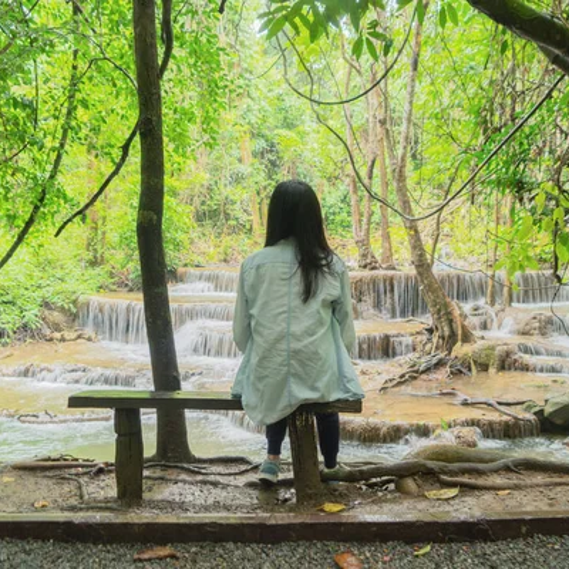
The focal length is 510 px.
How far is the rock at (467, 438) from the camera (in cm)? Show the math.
Edge pixels: (450, 434), (481, 434)
True size ≈ 37.4 cm
Size in the image = 481 - 450 = 31 px
Distance from the camera = focal length · true size / size in the image = 510 · 37.4 / 31 = 615.3 cm
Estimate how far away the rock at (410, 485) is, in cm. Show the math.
Edge pixels: (395, 487), (420, 487)
True size ≈ 13.9 cm
Size in the image = 420 - 395 = 25 px
Distance from the camera = focal length · true size / size in the image = 510 · 13.9 / 25 = 283.6 cm
